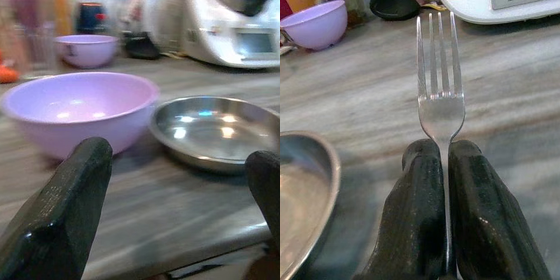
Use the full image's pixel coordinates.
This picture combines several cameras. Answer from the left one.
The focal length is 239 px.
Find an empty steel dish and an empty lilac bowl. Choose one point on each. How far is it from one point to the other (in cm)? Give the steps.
Empty steel dish: at (222, 131), depth ≈ 28.8 cm
Empty lilac bowl: at (77, 111), depth ≈ 27.3 cm
Difference in the image plane ≈ 17.2 cm
Depth difference = 28.8 - 27.3 = 1.5 cm
Total distance = sqrt(difference in the image plane^2 + depth difference^2) = sqrt(17.2^2 + 1.5^2) = 17.3 cm
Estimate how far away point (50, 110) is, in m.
0.253
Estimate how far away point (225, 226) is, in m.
0.172
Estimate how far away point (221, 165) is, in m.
0.200
